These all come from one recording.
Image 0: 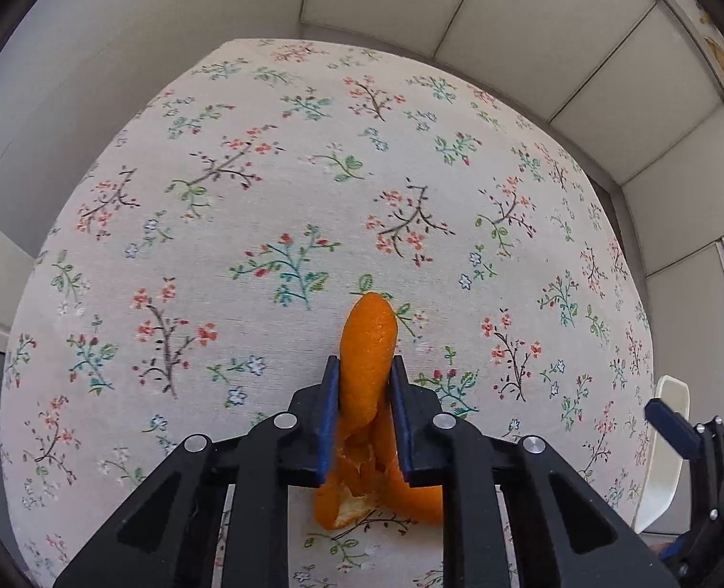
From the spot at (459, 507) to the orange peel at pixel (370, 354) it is 69 mm.
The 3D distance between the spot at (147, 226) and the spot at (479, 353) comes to 210 mm.
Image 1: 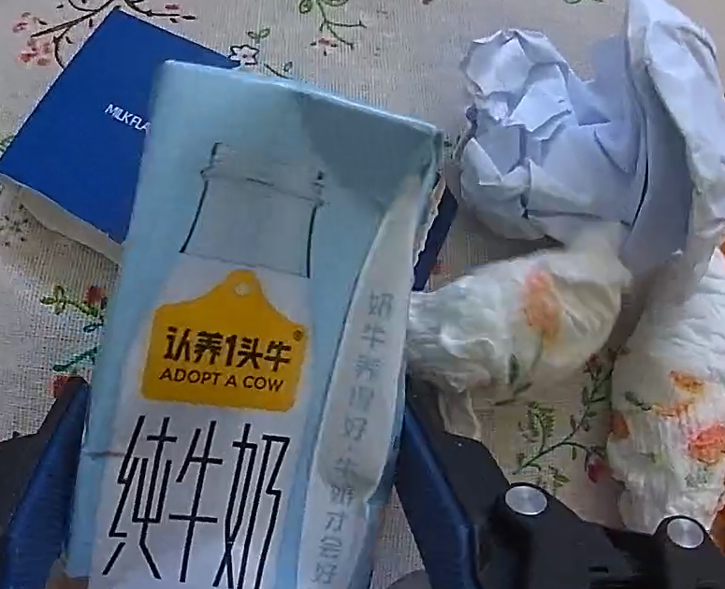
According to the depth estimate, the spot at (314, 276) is 94 mm from the camera.
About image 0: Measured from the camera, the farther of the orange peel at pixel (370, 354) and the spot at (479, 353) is the spot at (479, 353).
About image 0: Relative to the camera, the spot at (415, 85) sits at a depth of 214 mm.
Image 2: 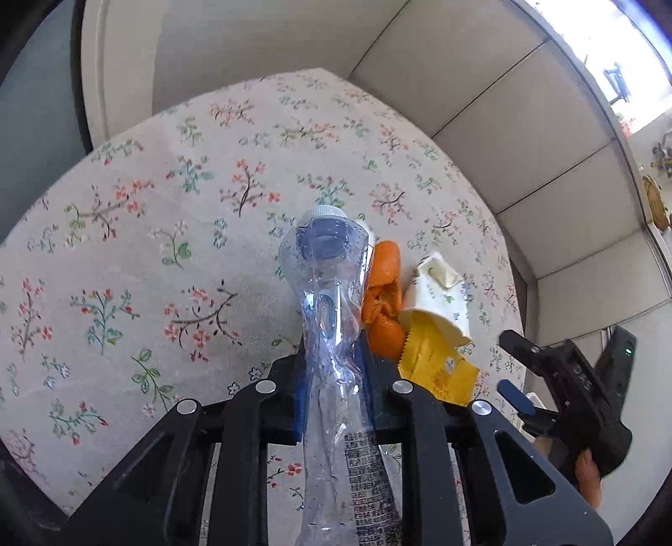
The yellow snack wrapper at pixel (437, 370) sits 194 mm from the camera.
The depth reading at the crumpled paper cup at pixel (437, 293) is 215 mm.
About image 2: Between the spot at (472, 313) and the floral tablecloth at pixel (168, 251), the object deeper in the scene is the spot at (472, 313).
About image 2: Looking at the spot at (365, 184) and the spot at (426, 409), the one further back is the spot at (365, 184).
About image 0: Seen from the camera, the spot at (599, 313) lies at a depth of 205 mm.
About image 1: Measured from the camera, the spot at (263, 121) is 90 mm away.
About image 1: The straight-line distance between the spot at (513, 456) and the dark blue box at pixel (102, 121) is 130 mm.
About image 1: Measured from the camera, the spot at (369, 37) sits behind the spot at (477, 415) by 22 mm.
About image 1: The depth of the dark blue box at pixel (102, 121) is 120 mm.
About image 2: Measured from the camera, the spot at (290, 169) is 228 mm away.
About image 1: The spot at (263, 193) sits 91 mm from the camera.
